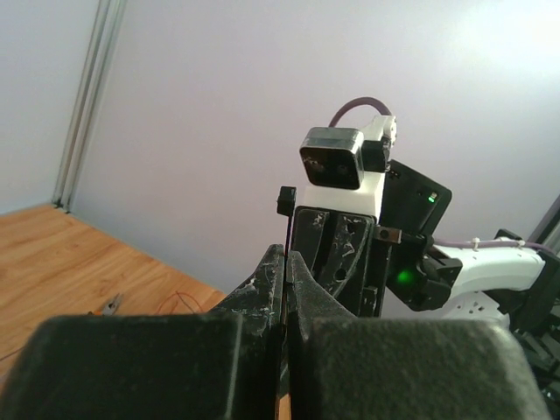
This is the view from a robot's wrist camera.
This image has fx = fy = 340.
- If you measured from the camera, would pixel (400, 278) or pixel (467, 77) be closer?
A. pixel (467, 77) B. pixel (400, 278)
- B
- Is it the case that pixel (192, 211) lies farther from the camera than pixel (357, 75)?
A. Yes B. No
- A
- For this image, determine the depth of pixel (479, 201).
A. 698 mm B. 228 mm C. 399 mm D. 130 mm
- A
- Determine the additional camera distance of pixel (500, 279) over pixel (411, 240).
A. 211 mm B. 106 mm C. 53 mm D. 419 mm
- B
